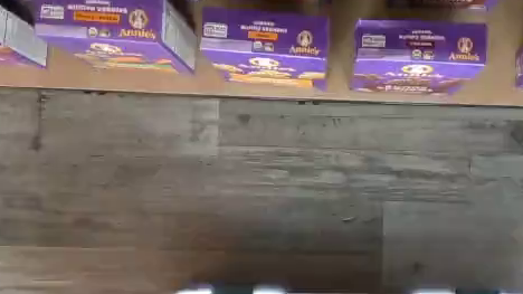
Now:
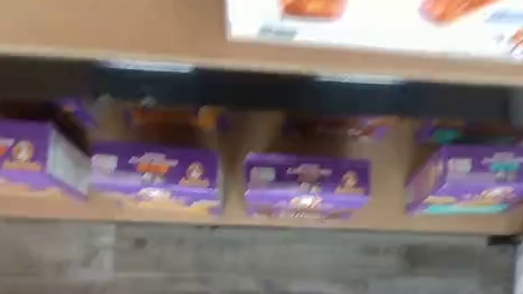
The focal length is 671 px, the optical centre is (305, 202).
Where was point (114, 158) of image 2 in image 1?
[224, 26]
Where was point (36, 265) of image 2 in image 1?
[147, 138]
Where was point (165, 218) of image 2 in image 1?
[270, 92]
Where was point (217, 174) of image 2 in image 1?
[326, 43]
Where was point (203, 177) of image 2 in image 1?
[313, 45]
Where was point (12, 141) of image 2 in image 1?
[126, 9]
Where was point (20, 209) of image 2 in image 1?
[132, 83]
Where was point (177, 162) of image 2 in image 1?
[285, 30]
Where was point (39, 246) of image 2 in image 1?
[149, 120]
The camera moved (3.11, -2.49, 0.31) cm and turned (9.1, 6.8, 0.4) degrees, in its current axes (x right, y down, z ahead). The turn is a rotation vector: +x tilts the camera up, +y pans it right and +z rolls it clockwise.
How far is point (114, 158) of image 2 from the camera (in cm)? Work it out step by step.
Same point in image 1: (224, 26)
Lens distortion: small
Without the rotation = (224, 26) rotated by (-9.1, -6.8, -0.4) degrees = (144, 135)
Parallax in x = 144 - 114 = 30 px
Pixels from centre = 144 - 305 = -161 px
Depth = (focal length × move right - pixels from centre × move ahead) / parallax = (671 × 3.11 - (-161) × 0.31) / 30 = (2086.81 - (-49.91)) / 30 = 2136.72 / 30 = 71.2 cm
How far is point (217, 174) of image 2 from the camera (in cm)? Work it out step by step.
Same point in image 1: (326, 43)
Lens distortion: small
Without the rotation = (326, 43) rotated by (-9.1, -6.8, -0.4) degrees = (246, 152)
Parallax in x = 246 - 217 = 29 px
Pixels from centre = 246 - 305 = -59 px
Depth = (focal length × move right - pixels from centre × move ahead) / parallax = (671 × 3.11 - (-59) × 0.31) / 29 = (2086.81 - (-18.29)) / 29 = 2105.1 / 29 = 72.6 cm
